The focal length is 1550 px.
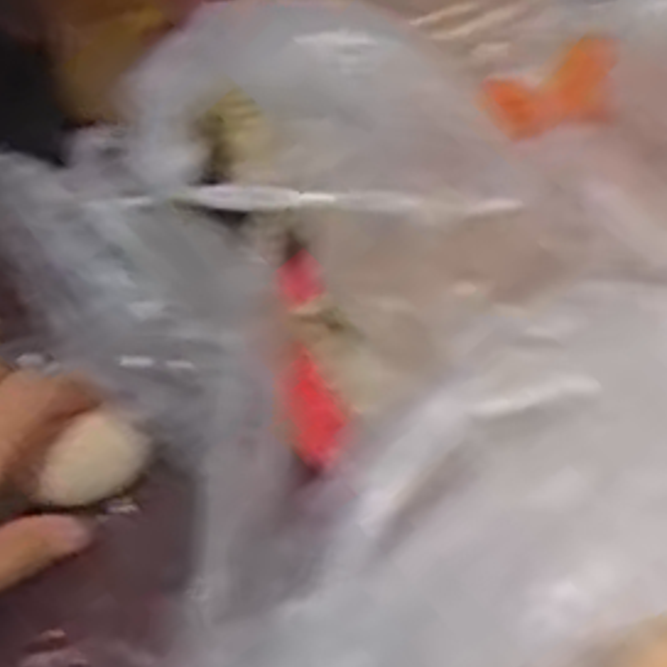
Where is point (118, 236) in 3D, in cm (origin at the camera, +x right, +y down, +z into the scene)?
(-7.1, -3.2, 51.2)

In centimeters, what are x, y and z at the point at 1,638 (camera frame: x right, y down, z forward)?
(-11.3, 10.3, 52.9)

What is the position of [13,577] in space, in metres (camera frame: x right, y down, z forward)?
(-0.106, 0.081, 0.516)

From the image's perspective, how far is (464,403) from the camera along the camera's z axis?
0.421 metres

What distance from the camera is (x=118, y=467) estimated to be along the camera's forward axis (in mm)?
557

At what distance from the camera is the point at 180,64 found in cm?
44.8

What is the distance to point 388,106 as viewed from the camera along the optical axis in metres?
0.414

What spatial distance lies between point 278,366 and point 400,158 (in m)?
0.110

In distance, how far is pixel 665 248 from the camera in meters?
0.462

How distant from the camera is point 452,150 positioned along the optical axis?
41.1 centimetres

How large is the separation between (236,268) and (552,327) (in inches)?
5.26

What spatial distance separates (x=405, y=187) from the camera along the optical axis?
417mm

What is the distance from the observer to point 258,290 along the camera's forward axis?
1.693 feet

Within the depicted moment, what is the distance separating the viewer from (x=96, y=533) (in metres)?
0.547
